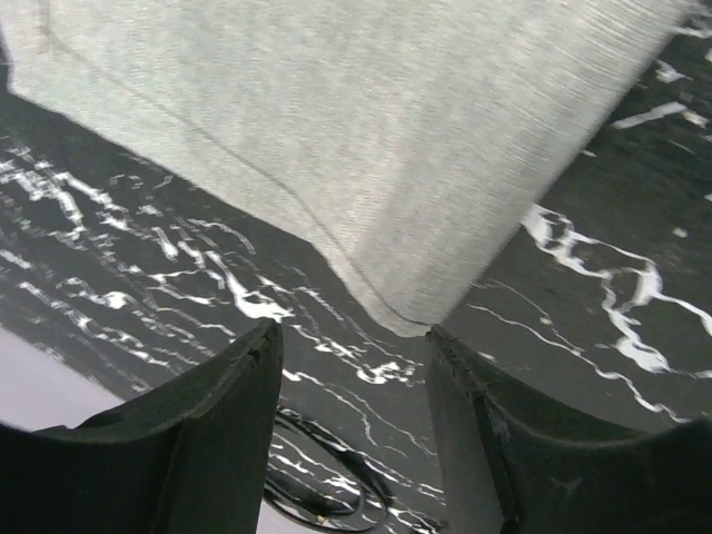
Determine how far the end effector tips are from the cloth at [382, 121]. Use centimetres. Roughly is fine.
8 cm
